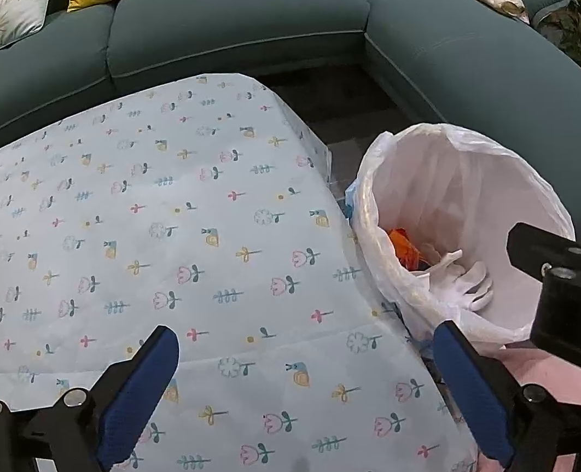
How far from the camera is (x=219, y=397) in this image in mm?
222

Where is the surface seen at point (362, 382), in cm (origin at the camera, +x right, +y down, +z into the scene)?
(5.3, 10.9, 22.9)

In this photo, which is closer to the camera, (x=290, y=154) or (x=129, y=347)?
(x=129, y=347)

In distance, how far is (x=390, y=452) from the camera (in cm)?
20.1

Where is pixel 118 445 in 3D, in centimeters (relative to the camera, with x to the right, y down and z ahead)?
(-4.4, 5.4, 6.6)

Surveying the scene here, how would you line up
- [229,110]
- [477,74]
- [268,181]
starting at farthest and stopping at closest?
1. [477,74]
2. [229,110]
3. [268,181]

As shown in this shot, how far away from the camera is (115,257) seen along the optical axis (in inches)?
10.87

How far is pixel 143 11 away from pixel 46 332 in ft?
2.704

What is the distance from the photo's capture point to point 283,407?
220mm

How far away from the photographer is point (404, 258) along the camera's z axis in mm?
435

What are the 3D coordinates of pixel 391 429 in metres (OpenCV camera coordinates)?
(0.073, 0.143, 0.210)

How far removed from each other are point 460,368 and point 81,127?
468 mm

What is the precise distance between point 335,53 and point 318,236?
763 millimetres

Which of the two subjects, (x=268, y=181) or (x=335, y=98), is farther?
(x=335, y=98)

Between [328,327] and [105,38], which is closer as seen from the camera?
[328,327]

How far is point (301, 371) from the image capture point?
0.768ft

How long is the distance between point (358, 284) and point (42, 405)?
0.292 metres

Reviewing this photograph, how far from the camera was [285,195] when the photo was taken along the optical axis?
12.46 inches

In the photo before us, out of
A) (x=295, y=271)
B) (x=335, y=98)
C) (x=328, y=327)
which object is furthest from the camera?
(x=335, y=98)

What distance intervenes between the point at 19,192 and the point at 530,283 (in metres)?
0.626

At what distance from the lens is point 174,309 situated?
255mm

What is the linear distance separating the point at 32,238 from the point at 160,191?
15.8 centimetres

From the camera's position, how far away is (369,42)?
783mm
